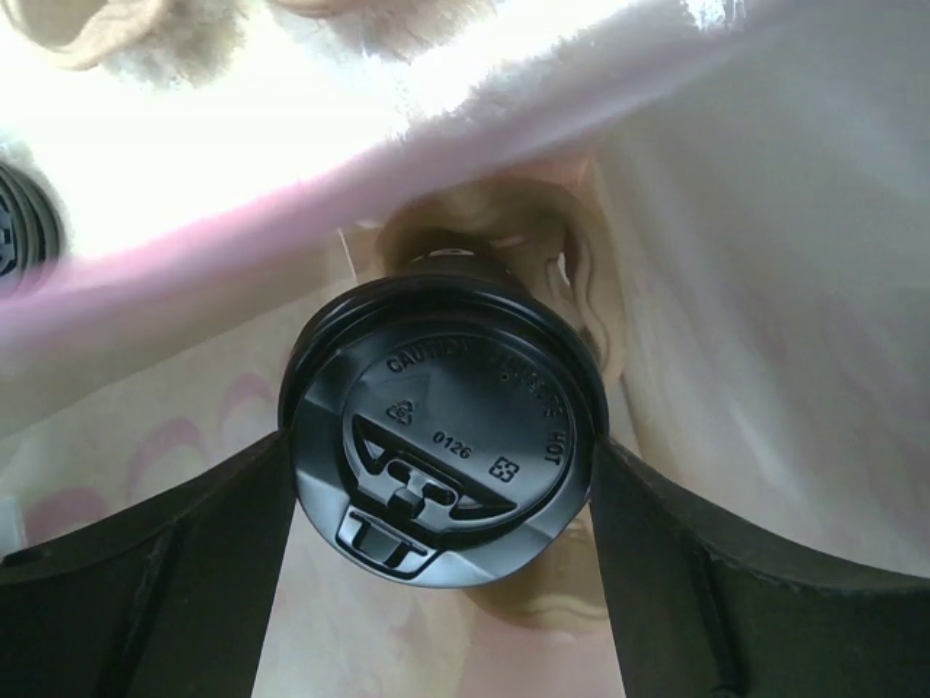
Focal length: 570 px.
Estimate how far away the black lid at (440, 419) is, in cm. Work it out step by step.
True size ~ 8.4 cm
Edges: (394, 579), (482, 278)
Size in pixels = sqrt((482 - 394)**2 + (579 - 278)**2) = 314 px
Depth = focal length * true size / size in pixels = 570 * 8.4 / 314 = 15.2 cm
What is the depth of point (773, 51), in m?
0.23
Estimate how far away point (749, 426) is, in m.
0.28
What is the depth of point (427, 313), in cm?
13.7
